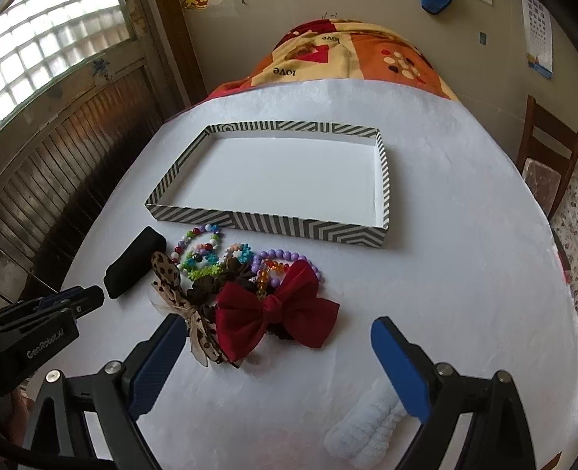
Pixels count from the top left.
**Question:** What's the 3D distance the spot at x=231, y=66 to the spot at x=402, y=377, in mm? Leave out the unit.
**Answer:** 958

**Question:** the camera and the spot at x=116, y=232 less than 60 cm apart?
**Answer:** Yes.

